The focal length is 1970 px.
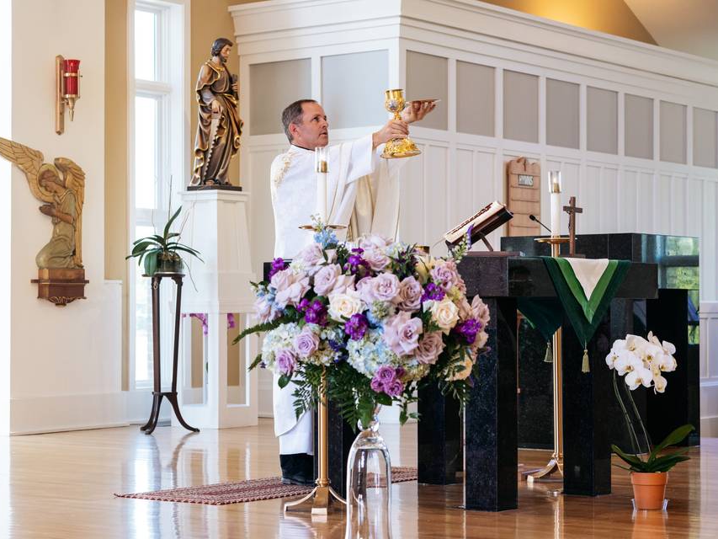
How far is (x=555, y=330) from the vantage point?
9.20 m

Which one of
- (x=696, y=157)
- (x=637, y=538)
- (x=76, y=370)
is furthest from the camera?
(x=696, y=157)

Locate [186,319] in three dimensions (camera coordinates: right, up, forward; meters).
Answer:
(-1.41, -0.41, 16.06)

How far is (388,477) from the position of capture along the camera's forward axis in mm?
5387

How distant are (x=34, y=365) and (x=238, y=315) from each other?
2323 mm

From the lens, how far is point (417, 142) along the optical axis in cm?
1609

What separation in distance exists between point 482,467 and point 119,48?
8.41m

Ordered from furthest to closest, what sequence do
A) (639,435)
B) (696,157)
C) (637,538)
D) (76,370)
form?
(696,157)
(76,370)
(639,435)
(637,538)

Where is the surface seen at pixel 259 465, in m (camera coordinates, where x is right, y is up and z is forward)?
(-0.56, -1.10, 11.09)

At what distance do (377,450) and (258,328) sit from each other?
2.29ft

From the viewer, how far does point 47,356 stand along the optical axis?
1447 centimetres

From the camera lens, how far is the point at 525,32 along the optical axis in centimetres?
1771

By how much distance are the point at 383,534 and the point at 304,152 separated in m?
4.16

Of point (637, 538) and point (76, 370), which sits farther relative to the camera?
point (76, 370)

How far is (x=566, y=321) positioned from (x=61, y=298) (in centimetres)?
618

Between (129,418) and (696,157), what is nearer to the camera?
(129,418)

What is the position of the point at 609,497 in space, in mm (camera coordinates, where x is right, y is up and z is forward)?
(1159, -1052, 9099)

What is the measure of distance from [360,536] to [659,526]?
8.87 feet

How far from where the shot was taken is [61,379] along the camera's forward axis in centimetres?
1460

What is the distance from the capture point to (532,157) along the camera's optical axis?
17.9 m

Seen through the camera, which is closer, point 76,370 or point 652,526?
point 652,526

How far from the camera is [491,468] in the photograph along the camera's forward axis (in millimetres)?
8243

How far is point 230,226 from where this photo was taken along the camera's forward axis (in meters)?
15.1
